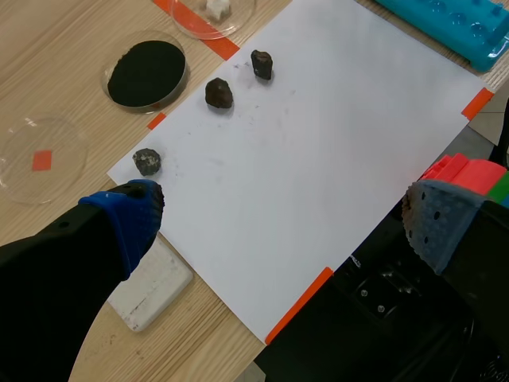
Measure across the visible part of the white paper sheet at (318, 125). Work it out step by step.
Real span ≈ 29.3 cm
Opposite edges: (184, 257), (409, 37)
Span in the image = √((409 − 184)² + (257 − 37)²) = 315 px
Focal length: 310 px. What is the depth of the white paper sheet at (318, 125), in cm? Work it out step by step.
Distance = focal length × real span / span in the image = 310 × 29.3 / 315 = 28.8 cm
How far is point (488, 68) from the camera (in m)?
0.278
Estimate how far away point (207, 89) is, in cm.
28.7
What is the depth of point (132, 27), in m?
0.334
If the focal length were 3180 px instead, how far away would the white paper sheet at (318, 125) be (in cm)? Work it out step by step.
Distance = focal length × real span / span in the image = 3180 × 29.3 / 315 = 295.8 cm
